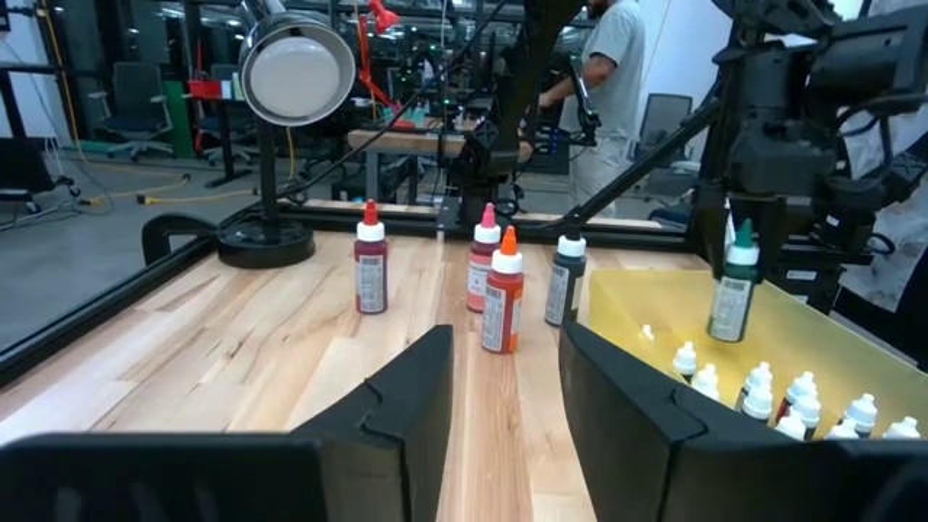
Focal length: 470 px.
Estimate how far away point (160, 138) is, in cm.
387.1
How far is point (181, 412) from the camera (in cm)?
34.3
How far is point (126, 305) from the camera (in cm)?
48.6
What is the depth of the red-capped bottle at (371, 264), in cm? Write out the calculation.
Physical span ≈ 12.0 cm
Edge pixels: (371, 200), (371, 313)
Apparent span = 313 - 200 = 113 px
Distance = focal length × physical span / apparent span = 470 × 12.0 / 113 = 49.9 cm
